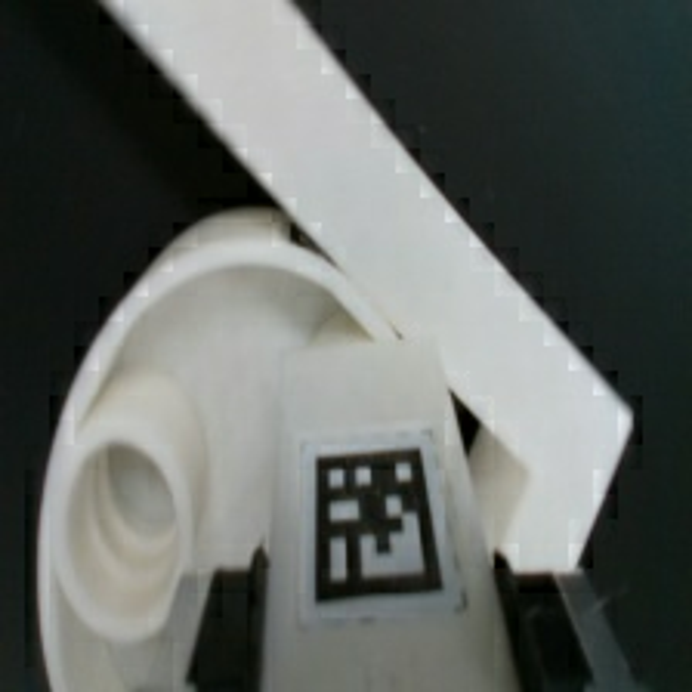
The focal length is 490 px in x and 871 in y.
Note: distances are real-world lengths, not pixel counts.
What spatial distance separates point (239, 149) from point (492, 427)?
0.074m

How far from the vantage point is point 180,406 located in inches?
5.10

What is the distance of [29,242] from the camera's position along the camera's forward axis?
0.134m

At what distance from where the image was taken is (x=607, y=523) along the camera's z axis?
0.538ft

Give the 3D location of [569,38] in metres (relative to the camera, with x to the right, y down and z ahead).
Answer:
(0.062, -0.048, 0.139)

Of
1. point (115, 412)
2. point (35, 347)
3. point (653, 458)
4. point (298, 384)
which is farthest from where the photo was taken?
point (653, 458)

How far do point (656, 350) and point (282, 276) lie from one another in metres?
0.119

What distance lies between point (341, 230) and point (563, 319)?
0.257ft

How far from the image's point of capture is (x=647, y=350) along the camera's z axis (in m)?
0.156

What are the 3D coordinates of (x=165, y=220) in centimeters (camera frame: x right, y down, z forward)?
(-5.2, -1.9, 13.6)

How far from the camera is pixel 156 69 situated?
130mm

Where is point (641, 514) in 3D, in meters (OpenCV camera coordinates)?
(0.097, 0.033, 0.165)

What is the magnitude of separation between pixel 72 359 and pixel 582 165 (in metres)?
0.151

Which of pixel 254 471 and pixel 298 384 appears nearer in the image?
pixel 298 384

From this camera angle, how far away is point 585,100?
0.142 meters

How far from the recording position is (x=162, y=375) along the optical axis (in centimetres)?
13.0

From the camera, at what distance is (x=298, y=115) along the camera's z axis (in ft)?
0.356

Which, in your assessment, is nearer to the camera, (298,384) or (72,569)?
(298,384)

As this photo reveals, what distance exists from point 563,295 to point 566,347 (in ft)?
0.093

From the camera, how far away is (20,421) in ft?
0.465

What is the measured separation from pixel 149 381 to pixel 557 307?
11.9 cm

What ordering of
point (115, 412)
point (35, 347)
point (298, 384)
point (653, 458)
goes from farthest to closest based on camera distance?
point (653, 458) > point (35, 347) > point (115, 412) > point (298, 384)
